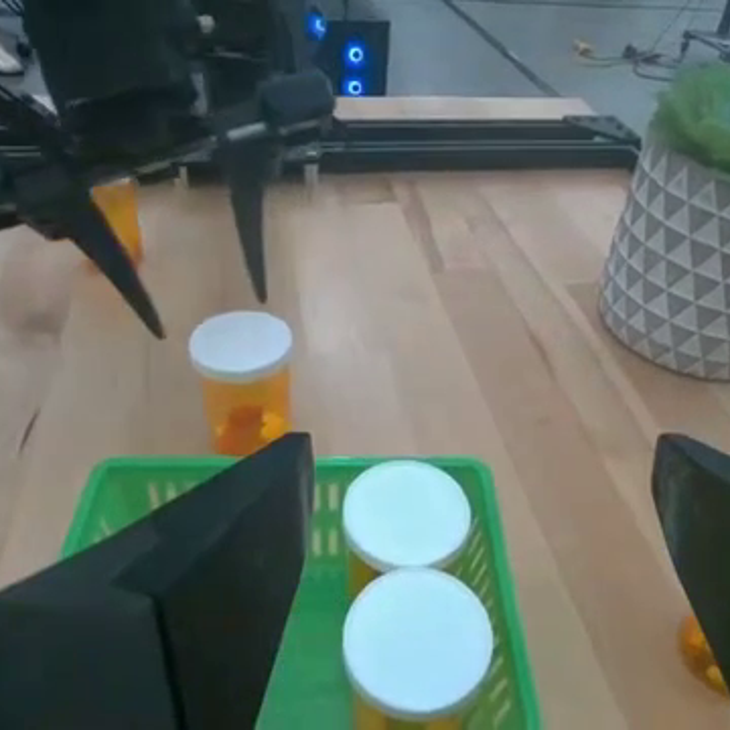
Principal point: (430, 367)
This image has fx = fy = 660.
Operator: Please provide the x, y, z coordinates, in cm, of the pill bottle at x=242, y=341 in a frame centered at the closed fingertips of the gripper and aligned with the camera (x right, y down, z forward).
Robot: (-9.2, -2.9, 18.3)
